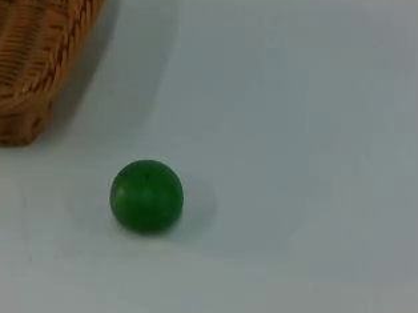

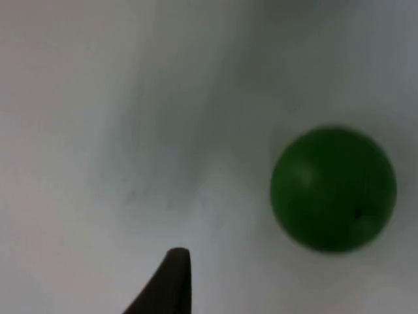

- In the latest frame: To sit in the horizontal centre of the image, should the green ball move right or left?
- left
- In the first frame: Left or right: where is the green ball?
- left
